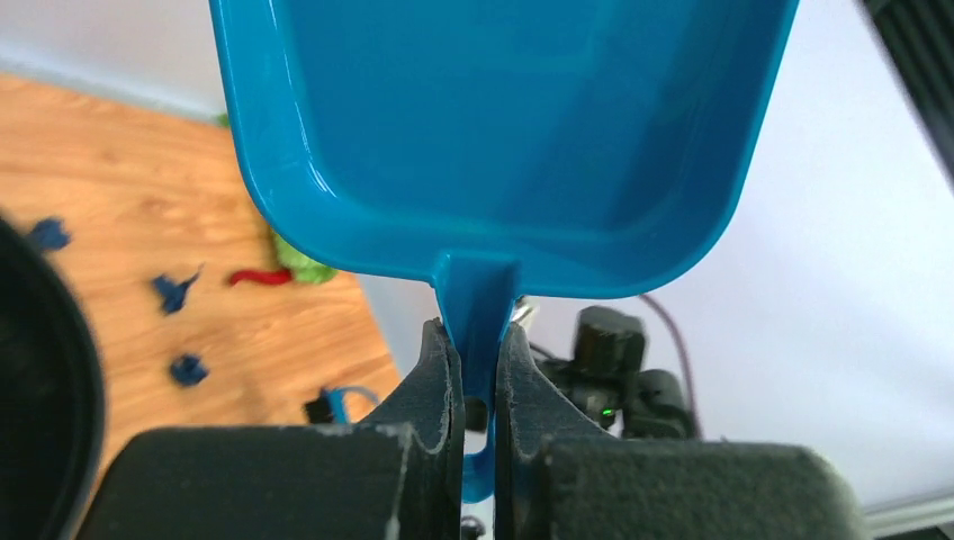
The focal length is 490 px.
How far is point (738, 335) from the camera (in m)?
0.840
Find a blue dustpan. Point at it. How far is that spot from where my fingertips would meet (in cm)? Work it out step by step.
Where the fingertips would meet: pixel (481, 332), depth ≈ 14.9 cm
Blue dustpan: pixel (495, 145), depth ≈ 12.3 cm
Forward = object depth − fingertip depth = 12.3 − 14.9 = -2.6 cm
Right of the fingertips ≈ 0.4 cm
Down from the fingertips ≈ -5.0 cm
Straight-line distance = √(forward² + right² + down²) = √((-2.6)² + 0.4² + (-5.0)²) = 5.6 cm
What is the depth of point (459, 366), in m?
0.105
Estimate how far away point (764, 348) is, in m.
0.838
